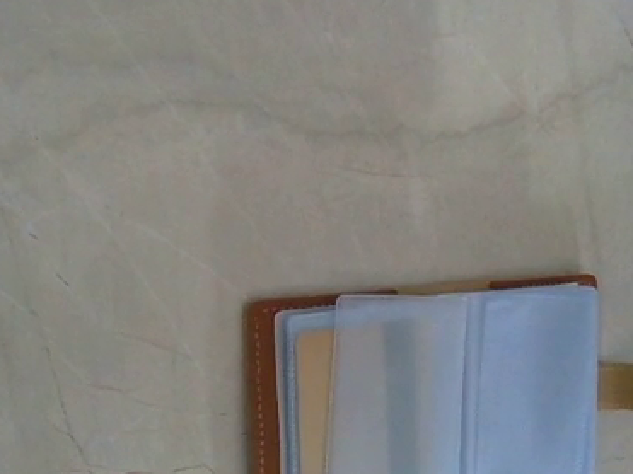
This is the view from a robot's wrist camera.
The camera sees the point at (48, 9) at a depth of 19 centimetres.
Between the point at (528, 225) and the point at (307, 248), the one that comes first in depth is the point at (307, 248).
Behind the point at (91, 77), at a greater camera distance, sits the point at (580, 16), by 9 centimetres.
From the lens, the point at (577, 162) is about 29 centimetres away.
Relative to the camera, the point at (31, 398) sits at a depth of 19 centimetres.
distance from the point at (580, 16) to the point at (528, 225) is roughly 10 centimetres
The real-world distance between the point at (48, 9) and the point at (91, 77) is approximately 2 centimetres.
